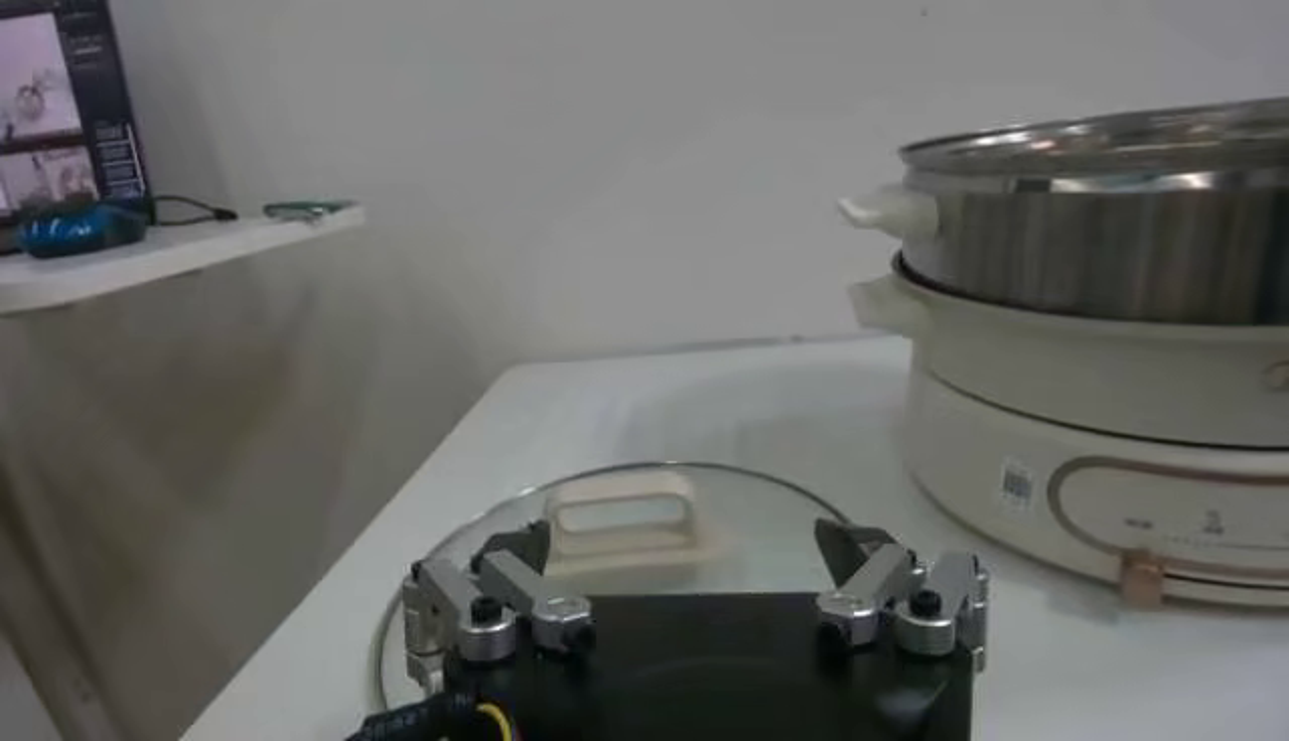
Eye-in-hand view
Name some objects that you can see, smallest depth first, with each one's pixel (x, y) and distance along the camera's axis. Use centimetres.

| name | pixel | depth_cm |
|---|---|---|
| stainless steel steamer pot | [1181, 216] | 26.4 |
| white electric cooker | [1094, 311] | 29.5 |
| white shelf | [27, 282] | 36.7 |
| glass pot lid | [629, 528] | 37.3 |
| glass pot lid | [1243, 133] | 43.7 |
| small green object | [313, 210] | 59.6 |
| computer monitor | [67, 125] | 68.2 |

